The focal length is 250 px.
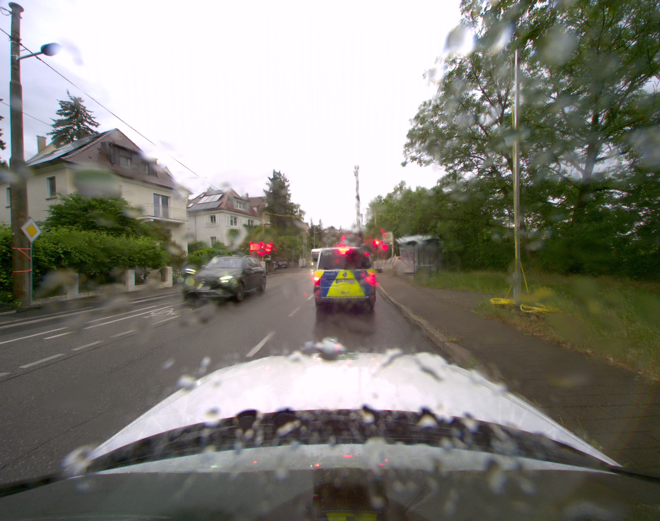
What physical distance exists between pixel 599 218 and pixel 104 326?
1755 cm

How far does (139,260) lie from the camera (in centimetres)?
1241

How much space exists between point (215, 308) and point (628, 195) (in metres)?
16.9

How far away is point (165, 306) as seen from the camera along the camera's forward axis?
8.39 meters

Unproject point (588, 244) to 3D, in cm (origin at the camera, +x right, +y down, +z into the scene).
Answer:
(1046, -58, 1020)

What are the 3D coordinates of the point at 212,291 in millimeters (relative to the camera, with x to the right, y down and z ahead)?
(-4466, 1158, 9039)

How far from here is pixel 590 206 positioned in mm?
12594

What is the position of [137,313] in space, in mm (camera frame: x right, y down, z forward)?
(-5826, 1588, 7293)

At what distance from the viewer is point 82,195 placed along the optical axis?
45.8 ft

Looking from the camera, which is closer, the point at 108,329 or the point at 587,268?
the point at 108,329

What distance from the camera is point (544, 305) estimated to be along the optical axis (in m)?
4.85

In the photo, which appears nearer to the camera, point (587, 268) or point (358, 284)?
point (358, 284)

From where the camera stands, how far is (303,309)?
24.3 feet

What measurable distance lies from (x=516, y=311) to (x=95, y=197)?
20556mm

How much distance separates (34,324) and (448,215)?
53.0ft

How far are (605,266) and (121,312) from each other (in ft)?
61.9

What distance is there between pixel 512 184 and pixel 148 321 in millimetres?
9141

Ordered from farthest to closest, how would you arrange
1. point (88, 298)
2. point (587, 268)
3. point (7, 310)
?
point (587, 268) > point (88, 298) > point (7, 310)

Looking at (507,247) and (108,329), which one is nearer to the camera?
(108,329)

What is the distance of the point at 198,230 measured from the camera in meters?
35.8

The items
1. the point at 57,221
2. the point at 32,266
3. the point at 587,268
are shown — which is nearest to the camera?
the point at 32,266

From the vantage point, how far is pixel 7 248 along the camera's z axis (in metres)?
7.53

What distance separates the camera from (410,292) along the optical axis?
10261 mm
